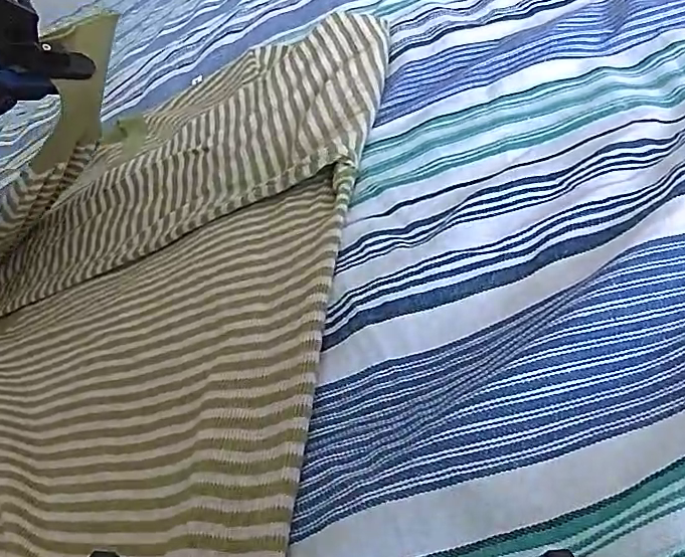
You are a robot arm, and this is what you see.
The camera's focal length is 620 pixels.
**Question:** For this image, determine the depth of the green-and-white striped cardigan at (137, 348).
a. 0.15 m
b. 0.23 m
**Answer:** b

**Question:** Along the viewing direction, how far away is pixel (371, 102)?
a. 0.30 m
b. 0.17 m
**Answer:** a

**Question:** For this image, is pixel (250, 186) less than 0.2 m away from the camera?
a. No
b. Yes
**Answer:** a

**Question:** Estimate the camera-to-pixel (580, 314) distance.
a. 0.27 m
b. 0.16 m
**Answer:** b

